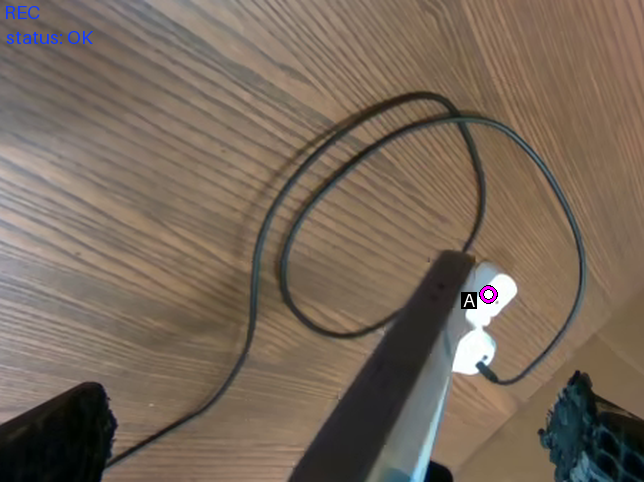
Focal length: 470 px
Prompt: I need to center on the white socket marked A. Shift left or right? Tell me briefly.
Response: Looks like right.

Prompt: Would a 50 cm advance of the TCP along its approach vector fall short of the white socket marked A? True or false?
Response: false

